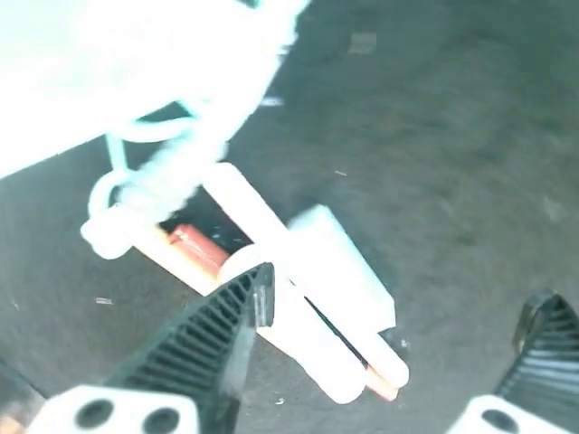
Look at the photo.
(1) So how far away from us is the orange pen at [194, 249] in this picture (cm)?
Solution: I'd say 16.8 cm.
(2) Is point [452, 307] more than 8 cm from where the picture was taken?
Solution: Yes
(3) point [254, 305] vs the white block at [339, 262], which is further away
Solution: My answer is the white block at [339, 262].
